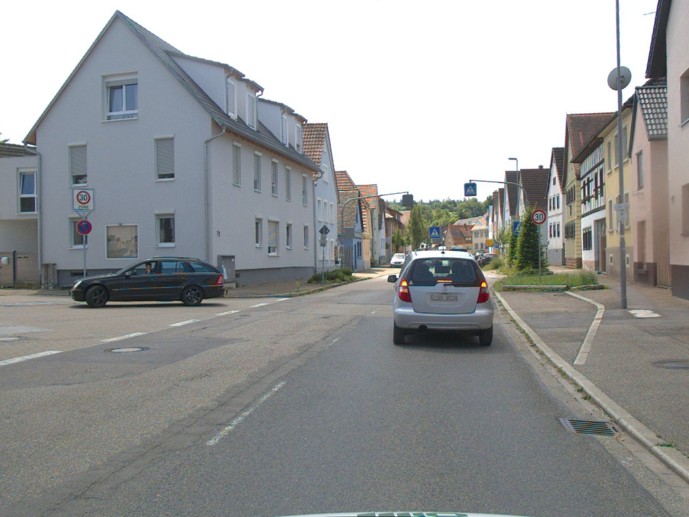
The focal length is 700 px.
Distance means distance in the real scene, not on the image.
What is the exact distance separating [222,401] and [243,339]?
537 cm

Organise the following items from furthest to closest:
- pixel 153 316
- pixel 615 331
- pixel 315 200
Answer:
pixel 315 200, pixel 153 316, pixel 615 331

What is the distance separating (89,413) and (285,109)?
3320 centimetres

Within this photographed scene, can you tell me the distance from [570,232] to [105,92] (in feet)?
118

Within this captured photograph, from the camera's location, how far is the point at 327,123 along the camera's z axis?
48622mm

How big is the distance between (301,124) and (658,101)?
22.3 meters

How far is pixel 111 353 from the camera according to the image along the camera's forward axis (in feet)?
35.7

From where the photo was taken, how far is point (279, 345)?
11834 millimetres

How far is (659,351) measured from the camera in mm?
10060

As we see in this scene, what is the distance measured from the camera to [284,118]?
129 ft

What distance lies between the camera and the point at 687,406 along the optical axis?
6786 millimetres

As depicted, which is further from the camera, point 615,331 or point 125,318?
point 125,318

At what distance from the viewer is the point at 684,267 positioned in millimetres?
18683

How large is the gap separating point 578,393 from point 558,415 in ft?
4.10

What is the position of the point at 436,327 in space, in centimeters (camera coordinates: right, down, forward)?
(155, 111, 1168)

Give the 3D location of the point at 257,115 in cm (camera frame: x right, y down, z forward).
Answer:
(-480, -756, 3882)

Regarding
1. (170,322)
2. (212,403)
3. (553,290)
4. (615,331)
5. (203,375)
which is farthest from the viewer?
(553,290)

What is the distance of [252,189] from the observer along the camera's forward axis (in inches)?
1304

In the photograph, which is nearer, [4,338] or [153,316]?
[4,338]

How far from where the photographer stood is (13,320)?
16376 mm

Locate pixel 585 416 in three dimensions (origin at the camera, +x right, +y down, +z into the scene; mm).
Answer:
(2389, 1494, 6798)

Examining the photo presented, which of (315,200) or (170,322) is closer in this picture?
(170,322)

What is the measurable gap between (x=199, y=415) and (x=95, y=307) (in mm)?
15409
